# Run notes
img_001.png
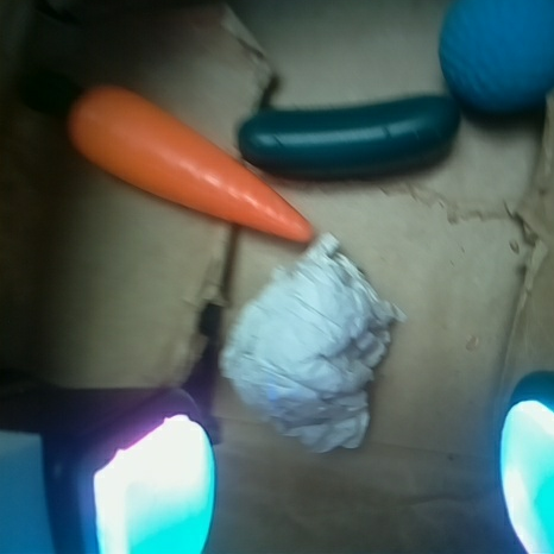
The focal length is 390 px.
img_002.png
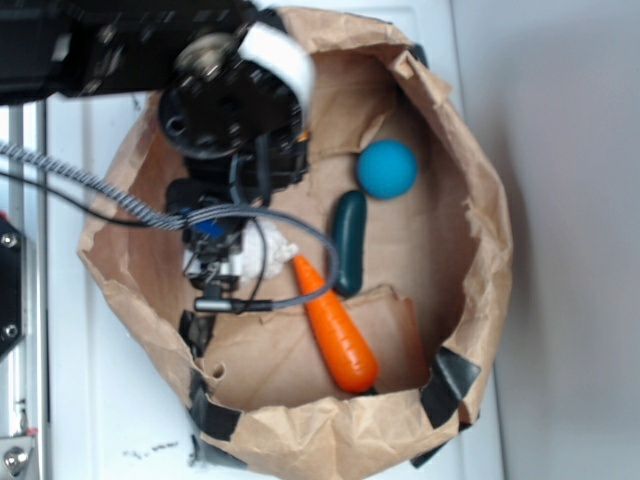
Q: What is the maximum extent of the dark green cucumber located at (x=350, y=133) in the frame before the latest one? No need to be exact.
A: 3 inches
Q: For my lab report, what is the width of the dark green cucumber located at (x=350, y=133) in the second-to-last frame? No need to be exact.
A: 1 inch
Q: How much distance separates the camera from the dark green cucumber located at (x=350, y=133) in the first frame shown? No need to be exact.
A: 5 inches
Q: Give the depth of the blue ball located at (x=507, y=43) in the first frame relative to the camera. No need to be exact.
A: 4 inches
